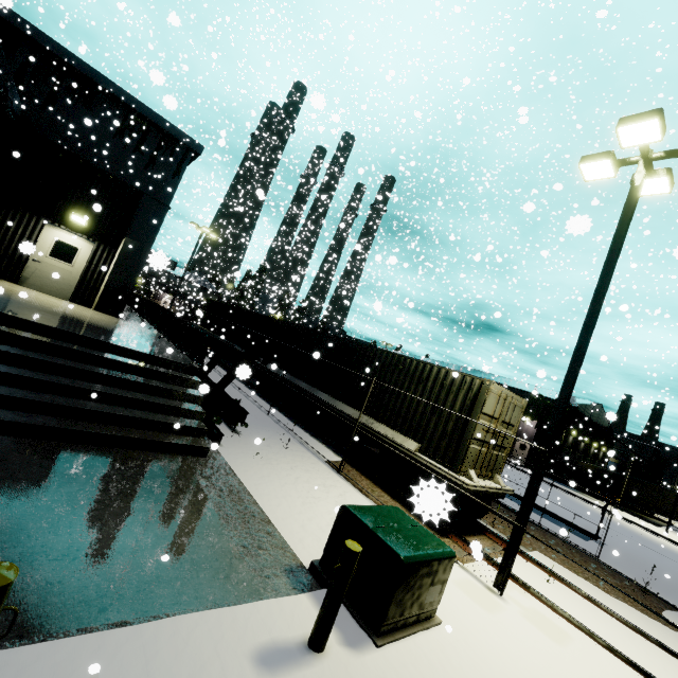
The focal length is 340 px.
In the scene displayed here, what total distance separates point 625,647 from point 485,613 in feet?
11.0

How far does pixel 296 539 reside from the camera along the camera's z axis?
19.8 ft

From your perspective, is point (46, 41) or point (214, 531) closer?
point (214, 531)

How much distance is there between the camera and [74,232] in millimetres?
12578

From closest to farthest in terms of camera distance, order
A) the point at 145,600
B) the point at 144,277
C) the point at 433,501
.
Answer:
the point at 433,501 → the point at 145,600 → the point at 144,277

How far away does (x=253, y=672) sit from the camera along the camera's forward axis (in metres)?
3.22

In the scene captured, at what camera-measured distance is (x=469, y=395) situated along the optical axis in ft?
30.8

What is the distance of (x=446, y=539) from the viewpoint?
850cm

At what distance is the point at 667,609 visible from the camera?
962 centimetres

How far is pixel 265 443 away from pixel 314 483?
2.46 meters

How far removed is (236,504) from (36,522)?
115 inches

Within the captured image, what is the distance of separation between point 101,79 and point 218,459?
96.5ft

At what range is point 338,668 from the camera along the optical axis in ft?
11.9

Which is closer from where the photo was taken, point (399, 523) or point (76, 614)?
point (76, 614)

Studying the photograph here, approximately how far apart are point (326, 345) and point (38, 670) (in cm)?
1258

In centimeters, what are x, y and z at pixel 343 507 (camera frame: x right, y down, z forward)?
(7, 261, 523)

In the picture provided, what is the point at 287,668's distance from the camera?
11.1 ft

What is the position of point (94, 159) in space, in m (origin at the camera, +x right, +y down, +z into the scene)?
(-16.27, -11.97, 22.59)

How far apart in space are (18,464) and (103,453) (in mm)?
1285

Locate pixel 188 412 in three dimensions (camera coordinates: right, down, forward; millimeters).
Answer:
(-3688, 1799, 8281)

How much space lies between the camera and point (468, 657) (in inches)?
180

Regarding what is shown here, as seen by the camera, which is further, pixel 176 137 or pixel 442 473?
pixel 176 137

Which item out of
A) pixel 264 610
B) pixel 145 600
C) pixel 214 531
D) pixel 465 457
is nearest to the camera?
pixel 145 600
